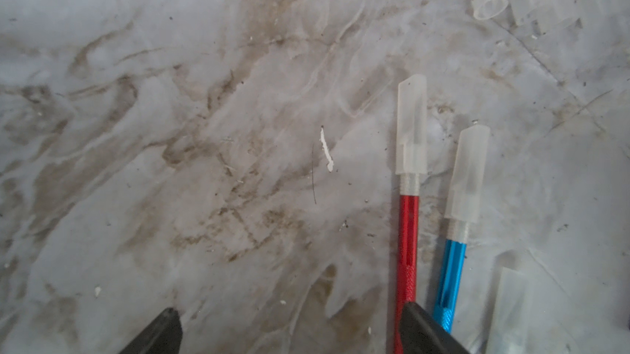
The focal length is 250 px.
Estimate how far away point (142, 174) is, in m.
0.106
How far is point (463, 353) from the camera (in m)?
0.069
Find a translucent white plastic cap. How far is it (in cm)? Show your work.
Position in the image: (466, 182)
Edges: (461, 220), (476, 124)
Size in pixels = sqrt((476 - 461)^2 + (220 - 124)^2) = 97 px
Actual size: about 4.1 cm
Depth = focal length * actual size / size in pixels = 250 * 4.1 / 97 = 10.6 cm
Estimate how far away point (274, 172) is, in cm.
11.1
